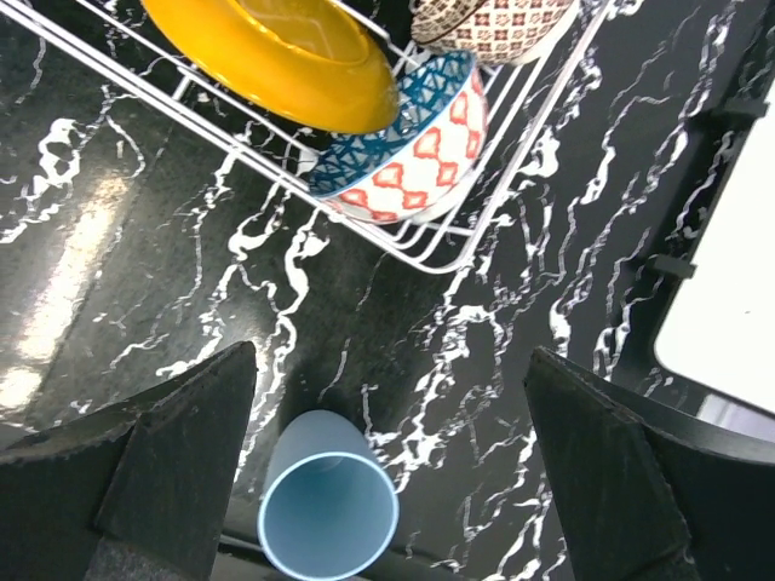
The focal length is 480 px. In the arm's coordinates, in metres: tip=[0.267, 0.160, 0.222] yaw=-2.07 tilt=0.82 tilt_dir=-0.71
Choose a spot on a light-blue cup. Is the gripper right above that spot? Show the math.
Light-blue cup: pixel (329, 507)
Spot straight below the gripper: (330, 301)
Error right in the image ≈ -0.006 m
Error up in the image ≈ -0.137 m
Image right, in the arm's axes = (cos(yaw), sin(yaw)) = (cos(-2.07), sin(-2.07)) = (-0.479, -0.878)
Image up, in the arm's axes = (-sin(yaw), cos(yaw)) = (0.878, -0.479)
Move = error right * image right + error up * image up = -0.006 * (-0.479, -0.878) + (-0.137) * (0.878, -0.479) = (-0.117, 0.071) m
New position = tip + move = (0.267, 0.160) + (-0.117, 0.071) = (0.150, 0.231) m
Length of the move = sqrt((-0.117)^2 + 0.071^2) = 0.137 m
Lined up (within 0.02 m)? 0.137 >= 0.02, so no
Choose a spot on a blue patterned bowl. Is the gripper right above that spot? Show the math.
Blue patterned bowl: pixel (383, 176)
Spot straight below the gripper: (330, 301)
Error right in the image ≈ 0.018 m
Error up in the image ≈ 0.072 m
Image right, in the arm's axes = (cos(yaw), sin(yaw)) = (cos(-2.07), sin(-2.07)) = (-0.479, -0.878)
Image up, in the arm's axes = (-sin(yaw), cos(yaw)) = (0.878, -0.479)
Move = error right * image right + error up * image up = 0.018 * (-0.479, -0.878) + 0.072 * (0.878, -0.479) = (0.055, -0.050) m
New position = tip + move = (0.267, 0.160) + (0.055, -0.050) = (0.322, 0.110) m
Length of the move = sqrt(0.055^2 + (-0.050)^2) = 0.074 m
Lined up (within 0.02 m)? 0.074 >= 0.02, so no
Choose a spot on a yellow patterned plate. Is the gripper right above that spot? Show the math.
Yellow patterned plate: pixel (297, 57)
Spot straight below the gripper: (330, 301)
Error right in the image ≈ -0.023 m
Error up in the image ≈ 0.130 m
Image right, in the arm's axes = (cos(yaw), sin(yaw)) = (cos(-2.07), sin(-2.07)) = (-0.479, -0.878)
Image up, in the arm's axes = (-sin(yaw), cos(yaw)) = (0.878, -0.479)
Move = error right * image right + error up * image up = -0.023 * (-0.479, -0.878) + 0.130 * (0.878, -0.479) = (0.125, -0.042) m
New position = tip + move = (0.267, 0.160) + (0.125, -0.042) = (0.392, 0.118) m
Length of the move = sqrt(0.125^2 + (-0.042)^2) = 0.132 m
Lined up (within 0.02 m)? 0.132 >= 0.02, so no
